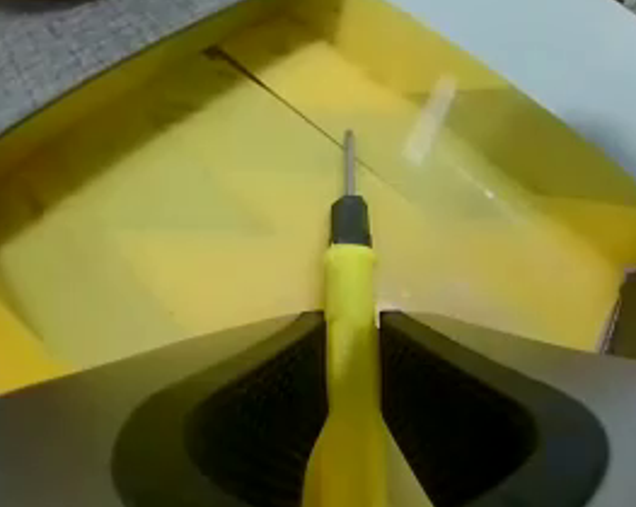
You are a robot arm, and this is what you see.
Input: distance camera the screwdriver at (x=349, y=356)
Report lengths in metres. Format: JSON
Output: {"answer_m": 0.119}
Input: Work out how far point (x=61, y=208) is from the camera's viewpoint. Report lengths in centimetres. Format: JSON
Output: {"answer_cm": 13.4}
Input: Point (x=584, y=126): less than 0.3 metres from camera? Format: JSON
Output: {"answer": true}
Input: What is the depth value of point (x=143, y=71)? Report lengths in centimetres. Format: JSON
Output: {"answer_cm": 14.4}
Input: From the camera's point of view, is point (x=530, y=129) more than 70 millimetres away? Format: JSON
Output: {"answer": true}
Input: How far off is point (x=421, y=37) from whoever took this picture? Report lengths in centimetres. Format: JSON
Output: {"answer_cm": 13.7}
